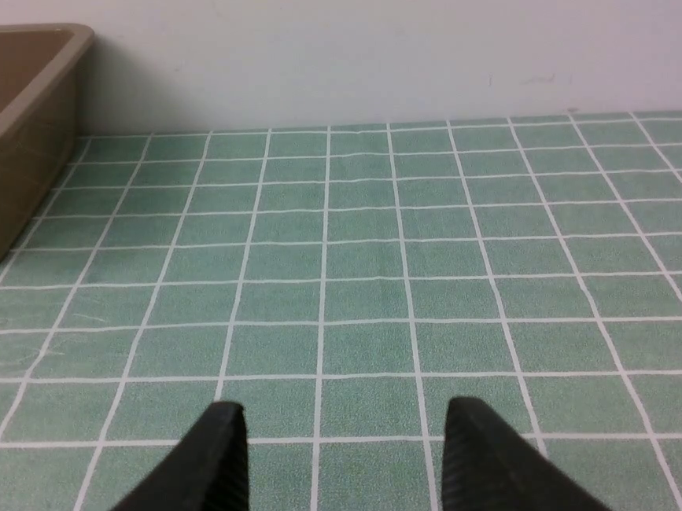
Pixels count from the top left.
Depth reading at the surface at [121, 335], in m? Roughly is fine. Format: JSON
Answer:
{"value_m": 0.37}
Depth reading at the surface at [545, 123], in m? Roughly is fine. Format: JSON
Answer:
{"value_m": 0.58}
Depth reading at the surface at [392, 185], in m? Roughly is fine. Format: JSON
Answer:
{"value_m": 0.50}
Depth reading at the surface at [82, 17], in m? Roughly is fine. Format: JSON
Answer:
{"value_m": 0.54}
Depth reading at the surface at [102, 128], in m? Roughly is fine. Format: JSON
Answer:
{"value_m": 0.59}
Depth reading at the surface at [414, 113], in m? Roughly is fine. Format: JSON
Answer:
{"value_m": 0.58}
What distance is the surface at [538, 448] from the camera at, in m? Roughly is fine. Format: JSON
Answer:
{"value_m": 0.30}
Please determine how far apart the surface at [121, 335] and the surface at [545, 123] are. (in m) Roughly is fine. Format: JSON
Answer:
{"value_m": 0.37}
